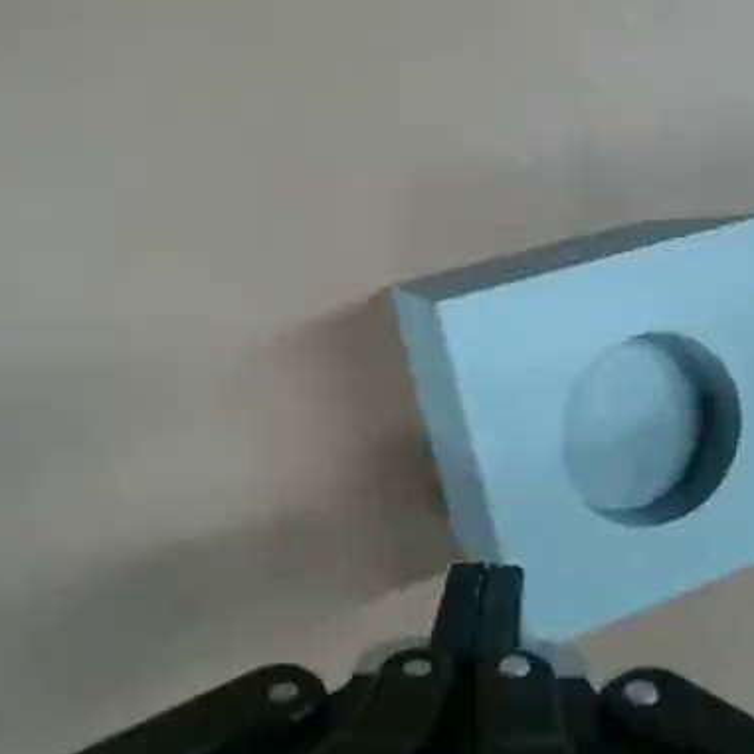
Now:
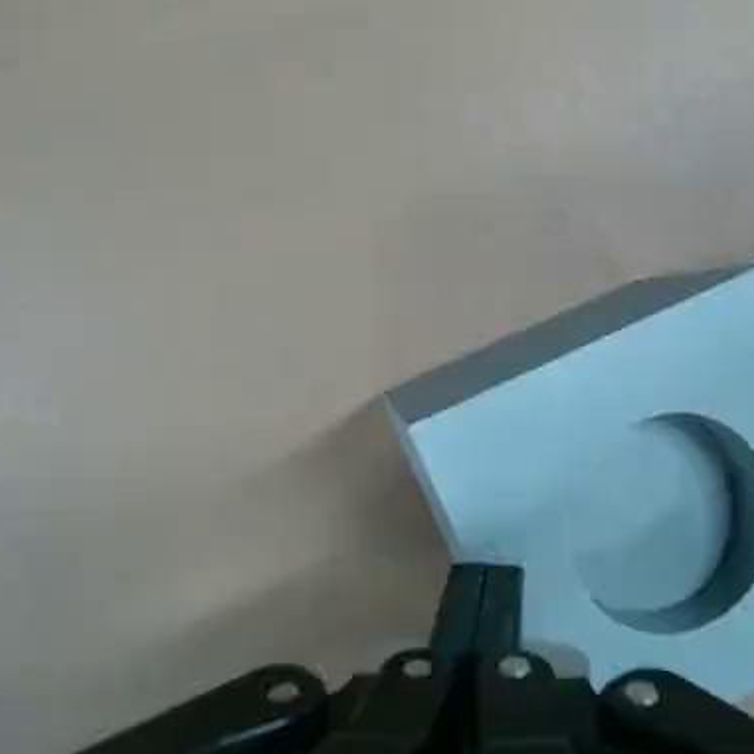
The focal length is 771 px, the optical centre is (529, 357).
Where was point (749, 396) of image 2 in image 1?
[734, 327]
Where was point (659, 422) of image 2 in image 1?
[649, 339]
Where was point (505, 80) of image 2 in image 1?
[546, 9]
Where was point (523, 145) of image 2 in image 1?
[553, 74]
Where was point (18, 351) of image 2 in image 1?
[50, 192]
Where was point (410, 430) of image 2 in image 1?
[437, 307]
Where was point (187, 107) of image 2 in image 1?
out of view
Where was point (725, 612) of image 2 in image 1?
[683, 515]
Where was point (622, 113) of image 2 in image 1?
[648, 60]
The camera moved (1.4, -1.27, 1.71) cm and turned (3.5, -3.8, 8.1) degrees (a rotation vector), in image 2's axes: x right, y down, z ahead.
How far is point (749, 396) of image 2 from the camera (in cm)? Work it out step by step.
Same point in image 1: (734, 327)
Lens distortion: small
Corrected for the turn = (734, 327) rotated by (-3.5, 3.8, -8.1) degrees = (786, 341)
Parallax in y = 341 - 396 = -55 px
Pixels from centre = 341 - 357 = -16 px
Depth = (focal length × move down - pixels from centre × move ahead) / parallax = (771 × (-1.27) - (-16) × 1.71) / (-55) = (-979.17 - (-27.36)) / (-55) = -951.81 / (-55) = 17.3 cm
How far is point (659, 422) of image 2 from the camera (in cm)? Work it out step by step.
Same point in image 1: (649, 339)
Lens distortion: small
Corrected for the turn = (649, 339) rotated by (-3.5, 3.8, -8.1) degrees = (701, 365)
Parallax in y = 365 - 422 = -57 px
Pixels from centre = 365 - 357 = 8 px
Depth = (focal length × move down - pixels from centre × move ahead) / parallax = (771 × (-1.27) - 8 × 1.71) / (-57) = (-979.17 - 13.68) / (-57) = -992.85 / (-57) = 17.4 cm
